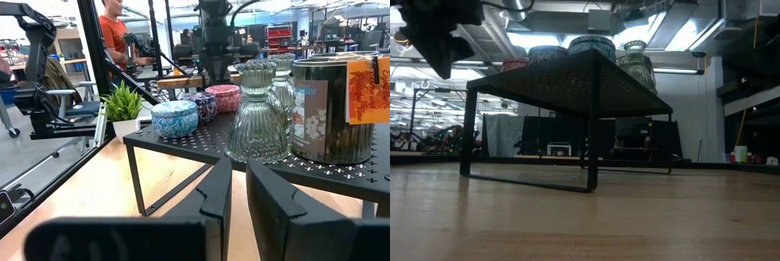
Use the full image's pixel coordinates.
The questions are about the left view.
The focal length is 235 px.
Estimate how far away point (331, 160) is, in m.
0.21
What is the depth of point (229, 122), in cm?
35.1
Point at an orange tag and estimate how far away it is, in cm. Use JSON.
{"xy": [371, 91], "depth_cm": 18.0}
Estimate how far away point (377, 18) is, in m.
3.27
